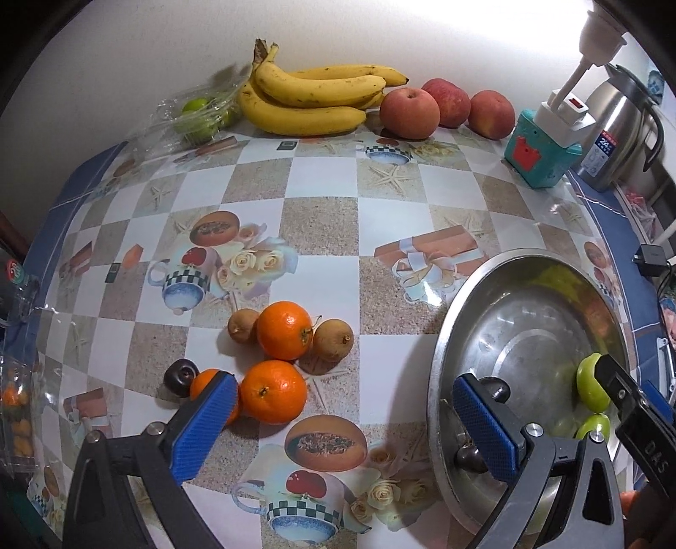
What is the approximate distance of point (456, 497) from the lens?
0.345 ft

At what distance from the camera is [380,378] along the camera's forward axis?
0.166 m

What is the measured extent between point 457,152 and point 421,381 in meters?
0.269

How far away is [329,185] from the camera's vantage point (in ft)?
0.748

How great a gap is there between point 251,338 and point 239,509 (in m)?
0.126

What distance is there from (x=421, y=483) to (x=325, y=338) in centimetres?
12.1

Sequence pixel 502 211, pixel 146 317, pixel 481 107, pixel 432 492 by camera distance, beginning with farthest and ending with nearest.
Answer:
1. pixel 481 107
2. pixel 502 211
3. pixel 146 317
4. pixel 432 492

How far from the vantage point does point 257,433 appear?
0.492 feet

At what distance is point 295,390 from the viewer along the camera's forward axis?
0.449ft

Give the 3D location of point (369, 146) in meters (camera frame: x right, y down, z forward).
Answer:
(0.030, -0.169, 0.256)

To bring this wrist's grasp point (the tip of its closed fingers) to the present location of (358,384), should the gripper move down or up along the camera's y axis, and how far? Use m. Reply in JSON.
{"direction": "down", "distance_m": 0.023}

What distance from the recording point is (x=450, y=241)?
0.207 metres

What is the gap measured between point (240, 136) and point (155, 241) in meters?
0.178

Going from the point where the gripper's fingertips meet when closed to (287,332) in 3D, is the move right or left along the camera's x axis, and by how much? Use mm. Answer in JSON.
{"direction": "left", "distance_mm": 31}

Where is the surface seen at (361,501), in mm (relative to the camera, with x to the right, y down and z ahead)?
(12, 134, 132)

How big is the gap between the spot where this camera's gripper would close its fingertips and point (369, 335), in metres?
0.051

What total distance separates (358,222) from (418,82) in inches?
11.54

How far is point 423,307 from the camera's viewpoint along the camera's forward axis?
185mm

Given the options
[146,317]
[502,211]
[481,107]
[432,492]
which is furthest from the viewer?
[481,107]

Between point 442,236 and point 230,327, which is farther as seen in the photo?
point 442,236

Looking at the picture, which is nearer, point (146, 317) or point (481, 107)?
point (146, 317)

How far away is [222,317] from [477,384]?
0.565 ft

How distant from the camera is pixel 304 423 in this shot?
154 millimetres

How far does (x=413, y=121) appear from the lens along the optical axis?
235 millimetres

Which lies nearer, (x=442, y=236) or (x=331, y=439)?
(x=331, y=439)

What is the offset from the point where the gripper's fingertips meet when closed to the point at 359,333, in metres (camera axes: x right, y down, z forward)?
(0.012, -0.010, 0.048)

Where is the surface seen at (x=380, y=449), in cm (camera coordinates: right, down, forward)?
(2.5, 9.9, 14.7)
